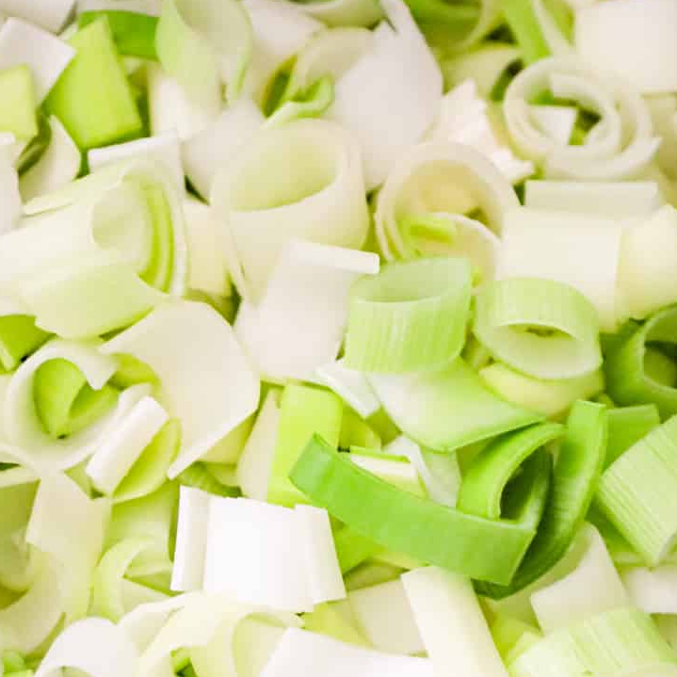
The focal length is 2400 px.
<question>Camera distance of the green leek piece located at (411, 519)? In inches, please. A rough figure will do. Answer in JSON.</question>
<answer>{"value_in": 14}</answer>
